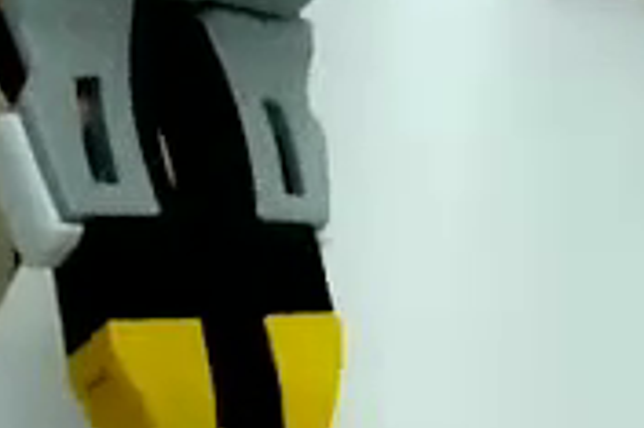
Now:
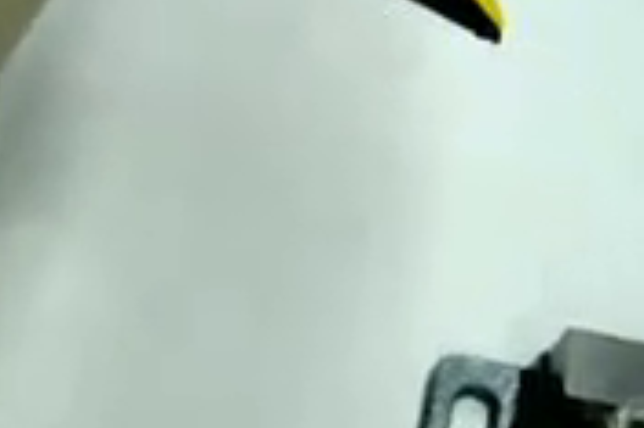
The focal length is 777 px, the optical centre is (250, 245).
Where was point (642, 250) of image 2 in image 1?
[605, 416]
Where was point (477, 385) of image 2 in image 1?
out of view
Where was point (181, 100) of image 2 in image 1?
hidden
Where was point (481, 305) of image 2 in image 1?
out of view
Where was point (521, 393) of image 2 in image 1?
out of view
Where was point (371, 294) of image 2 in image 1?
out of view
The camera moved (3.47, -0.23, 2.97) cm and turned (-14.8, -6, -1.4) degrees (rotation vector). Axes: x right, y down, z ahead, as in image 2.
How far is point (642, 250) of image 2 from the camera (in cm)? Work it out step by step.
Same point in image 1: (605, 416)
Lens distortion: too large to triangulate
Depth ~ 24.9 cm
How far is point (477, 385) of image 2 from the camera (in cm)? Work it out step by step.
Same point in image 1: out of view, so can't triangulate
Depth ~ 22.0 cm
